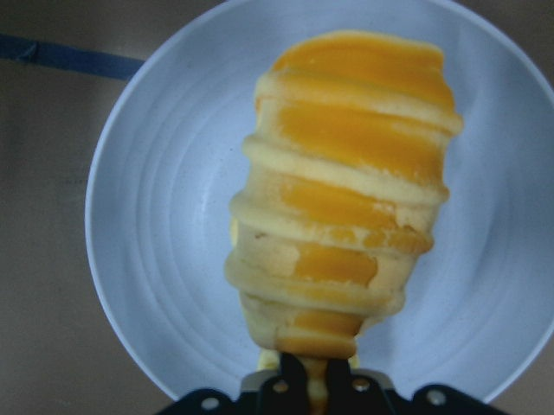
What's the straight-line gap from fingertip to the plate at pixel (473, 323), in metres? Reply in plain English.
I estimate 0.084 metres.

